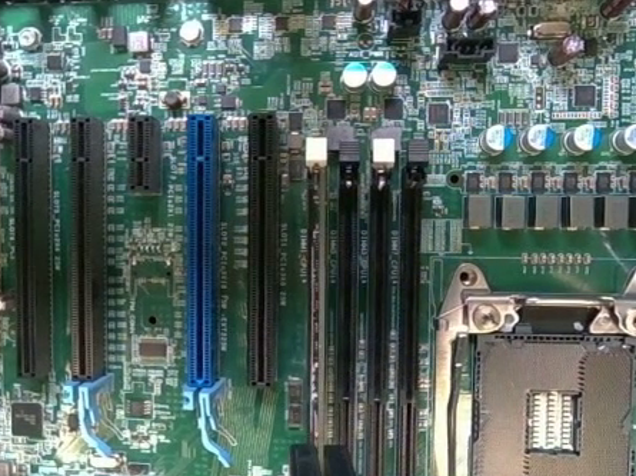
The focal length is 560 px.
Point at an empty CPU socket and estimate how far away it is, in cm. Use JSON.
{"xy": [556, 393], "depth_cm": 18.3}
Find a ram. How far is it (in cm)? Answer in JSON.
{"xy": [316, 309], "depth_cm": 18.7}
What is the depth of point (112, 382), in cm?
20.1
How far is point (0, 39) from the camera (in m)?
0.200
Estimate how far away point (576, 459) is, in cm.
18.3
